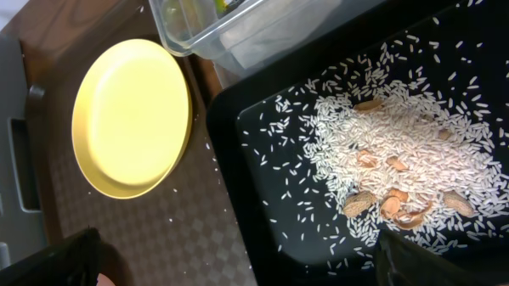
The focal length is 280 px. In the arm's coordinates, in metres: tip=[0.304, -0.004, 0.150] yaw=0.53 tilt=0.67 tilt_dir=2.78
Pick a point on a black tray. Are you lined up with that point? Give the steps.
Black tray: at (246, 211)
Spot straight below the gripper: (317, 206)
Gap right in the image ≈ -0.060 m
Gap up in the image ≈ -0.007 m
Image right, in the arm's axes = (cos(yaw), sin(yaw)) = (cos(0.53), sin(0.53)) = (0.863, 0.506)
Image up, in the arm's axes = (-sin(yaw), cos(yaw)) = (-0.506, 0.863)
Move = gap right × image right + gap up × image up = -0.060 × (0.863, 0.506) + (-0.007) × (-0.506, 0.863) = (-0.048, -0.036) m
Target = tip + move = (0.304, -0.004) + (-0.048, -0.036) = (0.256, -0.040) m
Distance to move = √((-0.048)² + (-0.036)²) = 0.060 m
Lined up (within 0.02 m)? 0.060 ≥ 0.02, so no
